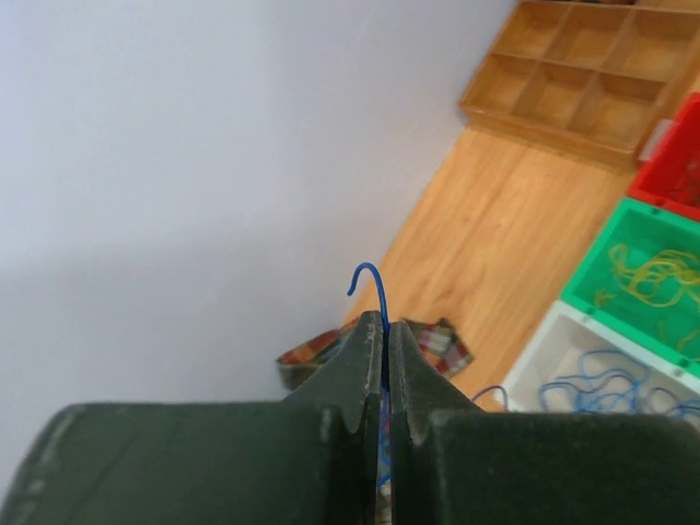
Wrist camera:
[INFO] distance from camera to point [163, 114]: 0.476 meters
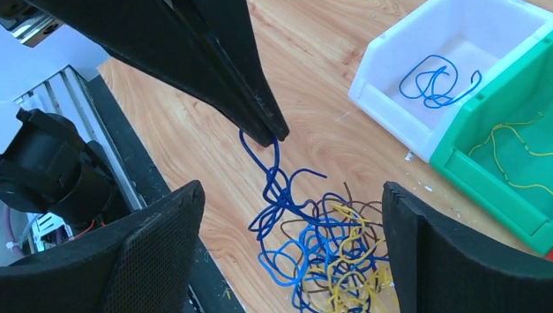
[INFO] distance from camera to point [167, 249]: 0.114 meters
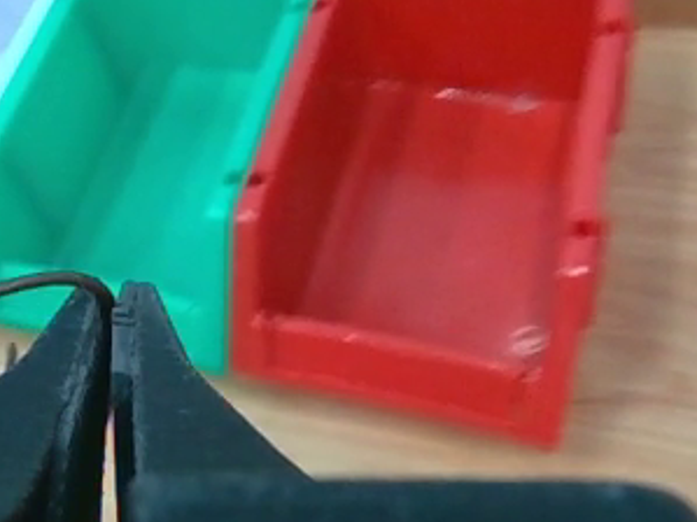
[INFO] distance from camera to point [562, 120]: 0.456 meters
